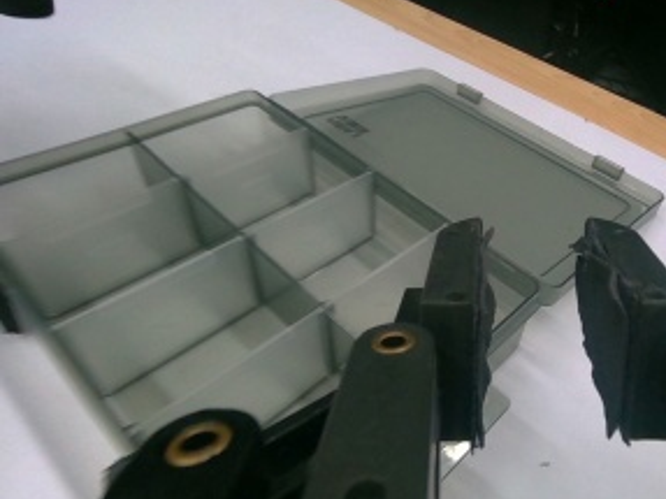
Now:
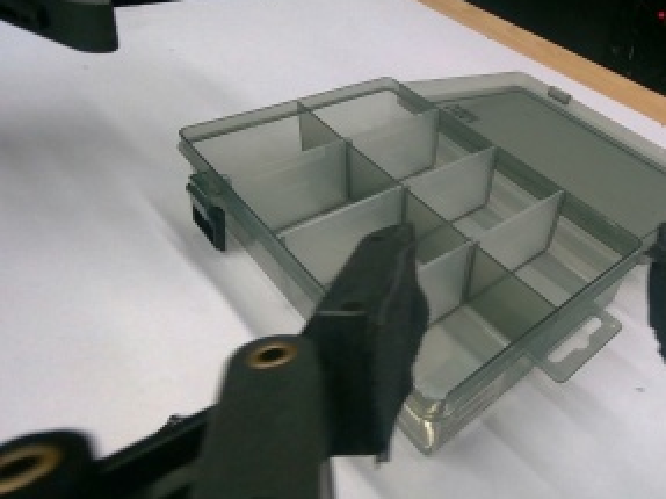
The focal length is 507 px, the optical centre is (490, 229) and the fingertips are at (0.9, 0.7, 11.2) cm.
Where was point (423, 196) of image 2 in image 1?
[270, 247]
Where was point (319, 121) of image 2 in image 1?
[150, 155]
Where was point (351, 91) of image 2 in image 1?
[202, 111]
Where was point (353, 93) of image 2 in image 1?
[205, 113]
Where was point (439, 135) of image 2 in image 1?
[315, 157]
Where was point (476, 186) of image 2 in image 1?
[355, 219]
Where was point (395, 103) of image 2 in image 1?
[265, 119]
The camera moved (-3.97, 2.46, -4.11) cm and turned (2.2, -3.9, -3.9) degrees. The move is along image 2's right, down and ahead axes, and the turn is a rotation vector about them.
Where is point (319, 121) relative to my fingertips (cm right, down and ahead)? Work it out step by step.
Match in image 1: (150, 155)
Lens distortion: small
Without the rotation = (150, 155) rotated by (-2.2, 3.9, 3.9) degrees = (204, 157)
Disparity in x = 204 - 319 = -115 px
Pixels from centre = 204 - 490 = -286 px
Depth = (focal length * move right - pixels from centre * move ahead) / disparity = (507 * (-3.97) - (-286) * (-4.11)) / (-115) = (-2012.79 - 1175.46) / (-115) = -3188.25 / (-115) = 27.7 cm
Right of the camera = (x - centre x) * depth / focal length = (319 - 490) * 27.7 / 507 = -9.3 cm
Down from the camera = (y - centre y) * depth / focal length = (121 - 229) * 27.7 / 507 = -5.9 cm
From the fingertips = (right, down, depth) - fingertips = (-9.3, -5.9, 27.7) - (0.9, 0.7, 11.2) = (-10.2, -6.6, 16.5) cm
Is that point where the fingertips would close? no
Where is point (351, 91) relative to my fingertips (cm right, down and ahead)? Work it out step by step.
Match in image 1: (202, 111)
Lens distortion: small
Without the rotation = (202, 111) rotated by (-2.2, 3.9, 3.9) degrees = (256, 118)
Disparity in x = 256 - 351 = -95 px
Pixels from centre = 256 - 490 = -234 px
Depth = (focal length * move right - pixels from centre * move ahead) / disparity = (507 * (-3.97) - (-234) * (-4.11)) / (-95) = (-2012.79 - 961.74) / (-95) = -2974.53 / (-95) = 31.3 cm
Right of the camera = (x - centre x) * depth / focal length = (351 - 490) * 31.3 / 507 = -8.6 cm
Down from the camera = (y - centre y) * depth / focal length = (91 - 229) * 31.3 / 507 = -8.5 cm
From the fingertips = (right, down, depth) - fingertips = (-8.6, -8.5, 31.3) - (0.9, 0.7, 11.2) = (-9.5, -9.2, 20.1) cm
Is that point where the fingertips would close? no
